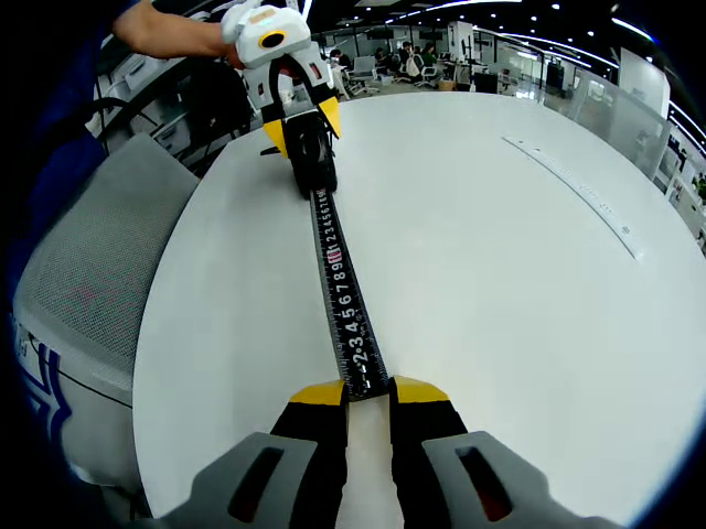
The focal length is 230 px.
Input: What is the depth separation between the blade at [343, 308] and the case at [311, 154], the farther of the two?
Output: 68 mm
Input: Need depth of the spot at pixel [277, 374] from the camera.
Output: 137 mm
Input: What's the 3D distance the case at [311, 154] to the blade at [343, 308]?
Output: 160 mm
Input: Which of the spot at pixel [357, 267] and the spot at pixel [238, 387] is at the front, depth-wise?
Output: the spot at pixel [238, 387]
